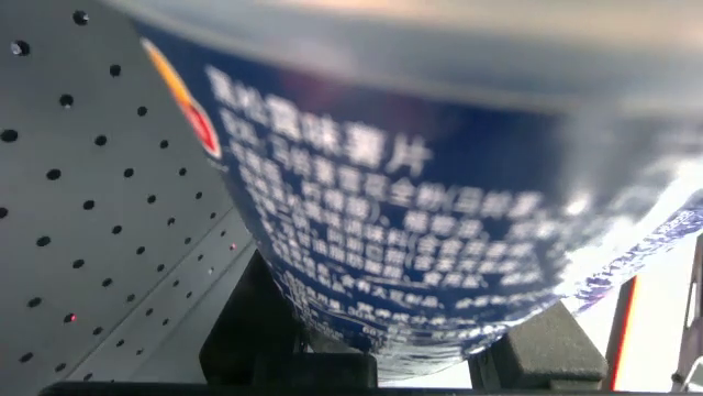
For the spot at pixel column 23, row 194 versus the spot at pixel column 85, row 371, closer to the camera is the spot at pixel column 23, row 194.
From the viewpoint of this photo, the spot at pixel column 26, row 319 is 17.9 cm away.
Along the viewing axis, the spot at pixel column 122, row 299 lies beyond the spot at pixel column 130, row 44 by 5.4 cm.
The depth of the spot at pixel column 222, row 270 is 30.4 cm.
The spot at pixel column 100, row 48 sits 15.9 cm from the camera.
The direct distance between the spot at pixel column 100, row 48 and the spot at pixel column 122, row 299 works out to 14.9 cm.
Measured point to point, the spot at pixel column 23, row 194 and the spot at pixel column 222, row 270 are 16.4 cm apart.
